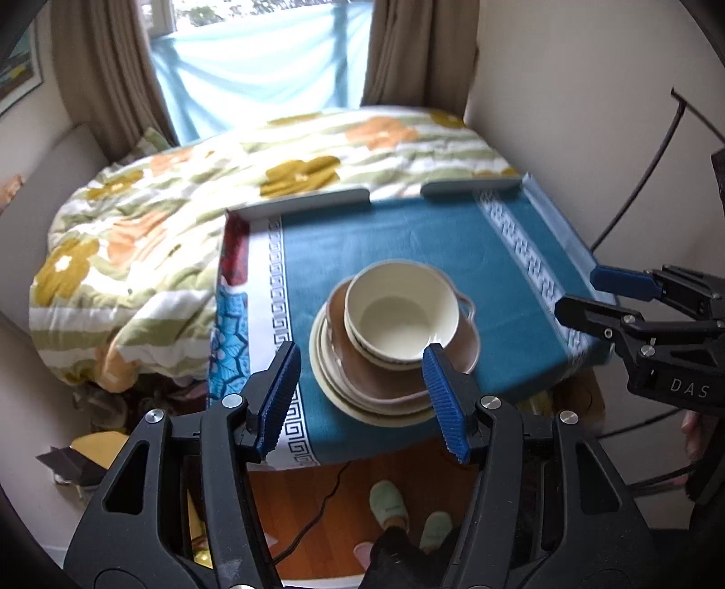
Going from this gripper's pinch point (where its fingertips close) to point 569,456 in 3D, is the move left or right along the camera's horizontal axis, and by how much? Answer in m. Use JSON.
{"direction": "right", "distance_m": 0.056}

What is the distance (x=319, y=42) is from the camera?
105.0cm

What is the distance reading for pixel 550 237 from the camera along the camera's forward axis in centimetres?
48.3

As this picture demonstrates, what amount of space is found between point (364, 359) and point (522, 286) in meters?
0.31

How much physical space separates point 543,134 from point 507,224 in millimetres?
700

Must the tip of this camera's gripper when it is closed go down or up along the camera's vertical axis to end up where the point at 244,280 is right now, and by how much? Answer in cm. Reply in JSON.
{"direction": "up", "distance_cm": 3.0}

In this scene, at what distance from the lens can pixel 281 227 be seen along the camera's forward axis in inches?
18.83

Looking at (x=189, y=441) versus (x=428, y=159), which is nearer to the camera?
(x=189, y=441)

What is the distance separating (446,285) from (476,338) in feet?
0.21

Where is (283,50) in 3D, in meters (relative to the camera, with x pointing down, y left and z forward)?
(-1.166, 0.406, 1.036)

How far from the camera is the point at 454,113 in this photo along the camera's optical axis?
4.267ft

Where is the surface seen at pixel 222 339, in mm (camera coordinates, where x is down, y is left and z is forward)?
(86, 195, 346)

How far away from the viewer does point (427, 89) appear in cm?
125.5

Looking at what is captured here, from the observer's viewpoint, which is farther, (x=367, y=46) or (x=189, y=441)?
(x=367, y=46)

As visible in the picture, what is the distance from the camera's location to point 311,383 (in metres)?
0.32

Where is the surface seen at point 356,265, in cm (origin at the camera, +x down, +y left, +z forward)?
(-1.9, 1.0, 43.3)

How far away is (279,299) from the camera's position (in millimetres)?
393

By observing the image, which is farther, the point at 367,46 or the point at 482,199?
the point at 367,46

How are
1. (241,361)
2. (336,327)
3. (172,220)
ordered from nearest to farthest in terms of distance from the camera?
(336,327), (241,361), (172,220)

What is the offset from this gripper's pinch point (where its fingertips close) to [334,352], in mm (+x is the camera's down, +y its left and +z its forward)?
(36, 27, 129)

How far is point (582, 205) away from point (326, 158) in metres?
0.94

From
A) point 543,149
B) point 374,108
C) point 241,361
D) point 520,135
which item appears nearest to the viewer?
point 241,361

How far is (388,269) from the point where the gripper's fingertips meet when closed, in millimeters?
174

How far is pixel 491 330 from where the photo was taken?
1.201 feet

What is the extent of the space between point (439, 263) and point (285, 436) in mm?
337

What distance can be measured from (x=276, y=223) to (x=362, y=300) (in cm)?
27.2

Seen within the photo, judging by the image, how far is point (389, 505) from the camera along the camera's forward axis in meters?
0.68
